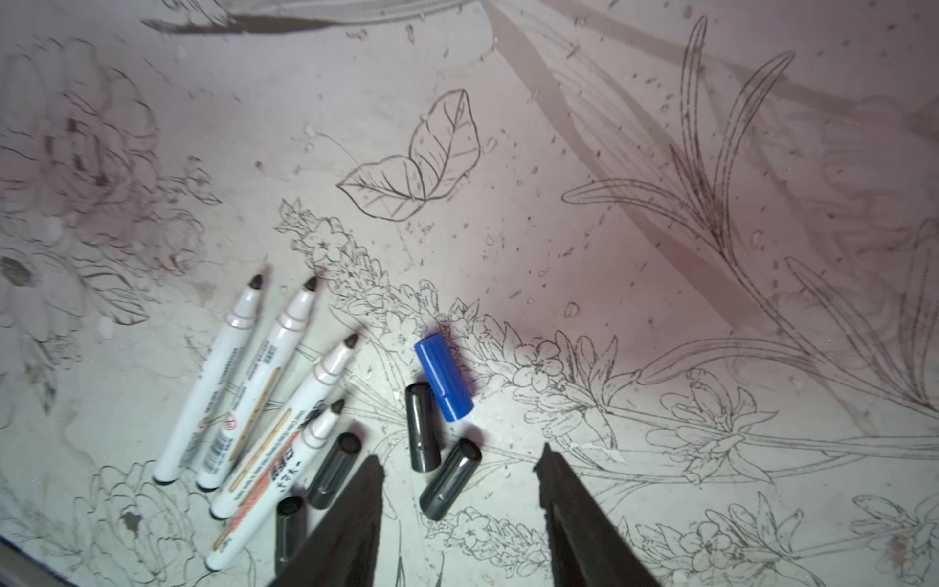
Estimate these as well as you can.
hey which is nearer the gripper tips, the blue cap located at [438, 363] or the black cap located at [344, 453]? the blue cap
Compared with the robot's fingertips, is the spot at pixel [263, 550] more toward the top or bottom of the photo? bottom
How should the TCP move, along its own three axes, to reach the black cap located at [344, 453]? 5.3 cm left, 4.8 cm down, 4.4 cm forward
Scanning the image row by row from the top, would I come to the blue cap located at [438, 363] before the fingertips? yes
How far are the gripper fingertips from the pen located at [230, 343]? roughly 12.6 cm
